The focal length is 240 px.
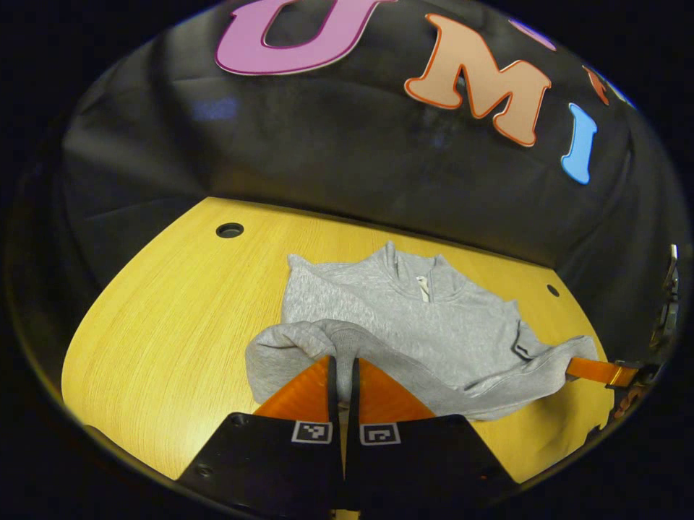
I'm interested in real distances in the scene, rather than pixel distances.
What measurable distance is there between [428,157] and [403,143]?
54 mm

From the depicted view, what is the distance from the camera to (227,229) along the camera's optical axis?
0.379 meters

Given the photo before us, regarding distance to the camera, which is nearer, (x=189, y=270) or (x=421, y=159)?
(x=189, y=270)

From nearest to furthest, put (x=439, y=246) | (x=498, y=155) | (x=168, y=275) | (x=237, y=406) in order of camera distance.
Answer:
(x=237, y=406) < (x=168, y=275) < (x=498, y=155) < (x=439, y=246)

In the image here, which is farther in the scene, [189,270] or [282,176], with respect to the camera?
[282,176]

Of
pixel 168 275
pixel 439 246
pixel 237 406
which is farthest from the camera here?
pixel 439 246

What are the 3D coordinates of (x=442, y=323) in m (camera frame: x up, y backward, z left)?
(-0.102, -0.301, -0.136)

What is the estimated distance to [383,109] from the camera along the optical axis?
310 millimetres

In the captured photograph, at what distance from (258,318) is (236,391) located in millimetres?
100

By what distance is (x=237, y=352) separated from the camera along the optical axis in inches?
8.02

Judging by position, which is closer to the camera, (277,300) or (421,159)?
(277,300)

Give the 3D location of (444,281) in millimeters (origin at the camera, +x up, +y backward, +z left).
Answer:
(-41, -370, -166)

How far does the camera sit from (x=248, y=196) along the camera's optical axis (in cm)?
44.2

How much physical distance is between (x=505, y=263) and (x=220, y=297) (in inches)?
24.23

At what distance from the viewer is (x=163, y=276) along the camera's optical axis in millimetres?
256

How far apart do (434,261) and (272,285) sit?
0.289 meters

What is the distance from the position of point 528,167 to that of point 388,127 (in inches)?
12.62

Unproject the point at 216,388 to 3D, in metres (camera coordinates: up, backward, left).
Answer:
(-0.139, -0.163, 0.126)

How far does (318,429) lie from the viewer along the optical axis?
0.060 metres

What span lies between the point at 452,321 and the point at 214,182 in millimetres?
540

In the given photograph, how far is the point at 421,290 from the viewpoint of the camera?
0.354 meters

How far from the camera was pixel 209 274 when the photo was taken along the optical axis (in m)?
0.285

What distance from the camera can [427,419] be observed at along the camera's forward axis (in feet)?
0.210
